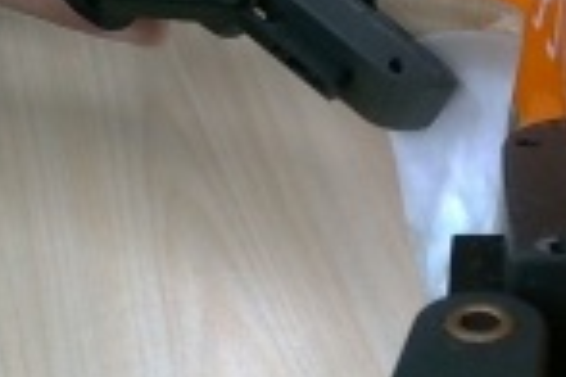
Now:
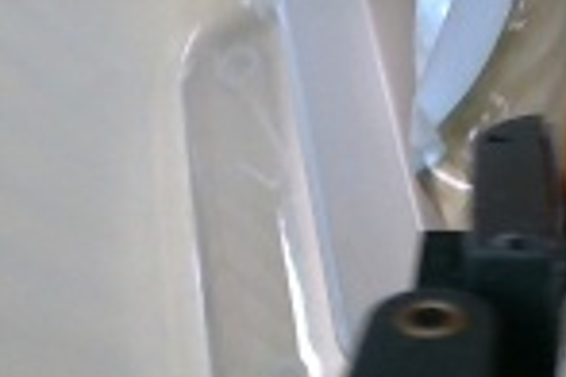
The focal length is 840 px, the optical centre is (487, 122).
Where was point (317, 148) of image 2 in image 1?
out of view
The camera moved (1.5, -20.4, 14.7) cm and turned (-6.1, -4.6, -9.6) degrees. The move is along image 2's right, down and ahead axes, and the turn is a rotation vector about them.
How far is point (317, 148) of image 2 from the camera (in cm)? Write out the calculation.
Match in image 1: out of view, so can't triangulate
Depth ≈ 21.0 cm
